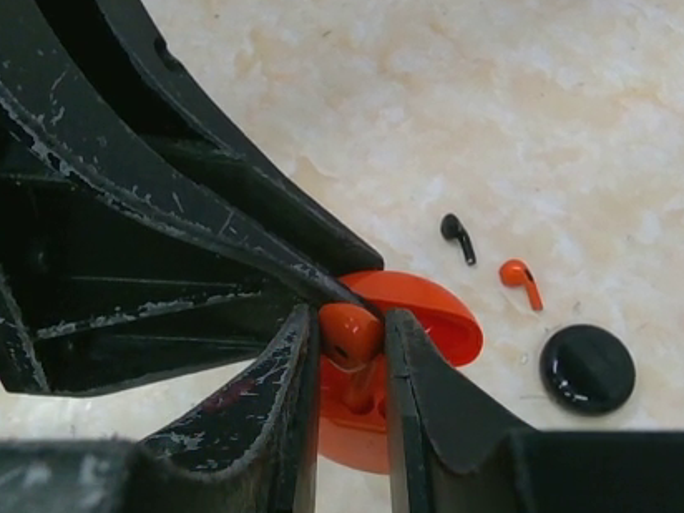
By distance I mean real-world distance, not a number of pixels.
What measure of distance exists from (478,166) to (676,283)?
0.138 meters

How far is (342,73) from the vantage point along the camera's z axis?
453 millimetres

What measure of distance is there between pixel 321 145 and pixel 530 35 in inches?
7.40

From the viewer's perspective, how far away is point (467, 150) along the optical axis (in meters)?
0.421

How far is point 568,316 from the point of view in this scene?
36.3 centimetres

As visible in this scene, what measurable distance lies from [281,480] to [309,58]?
42.1 centimetres

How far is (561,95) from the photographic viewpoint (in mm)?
445

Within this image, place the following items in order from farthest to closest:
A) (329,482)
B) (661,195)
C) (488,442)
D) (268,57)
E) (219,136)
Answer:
1. (268,57)
2. (661,195)
3. (329,482)
4. (219,136)
5. (488,442)

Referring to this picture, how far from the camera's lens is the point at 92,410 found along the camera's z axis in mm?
337

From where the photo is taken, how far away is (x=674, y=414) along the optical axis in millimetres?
335

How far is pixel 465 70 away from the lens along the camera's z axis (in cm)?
45.6

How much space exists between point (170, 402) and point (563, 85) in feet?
1.091

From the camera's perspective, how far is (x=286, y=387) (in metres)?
0.098

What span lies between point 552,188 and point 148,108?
319 mm

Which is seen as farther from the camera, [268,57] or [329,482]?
[268,57]

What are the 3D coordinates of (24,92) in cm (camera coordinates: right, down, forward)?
(-4.7, -2.4, 9.8)

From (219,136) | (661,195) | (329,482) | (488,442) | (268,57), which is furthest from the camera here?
(268,57)

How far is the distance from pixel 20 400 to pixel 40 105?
28.3 cm

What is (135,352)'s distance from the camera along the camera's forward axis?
15.7 centimetres

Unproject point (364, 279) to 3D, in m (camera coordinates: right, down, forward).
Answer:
(0.006, 0.006, 0.166)

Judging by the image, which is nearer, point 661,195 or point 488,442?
point 488,442

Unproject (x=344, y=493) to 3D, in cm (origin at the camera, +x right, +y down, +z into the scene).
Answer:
(0.2, 11.4, 31.7)

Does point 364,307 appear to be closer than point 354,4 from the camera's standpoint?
Yes
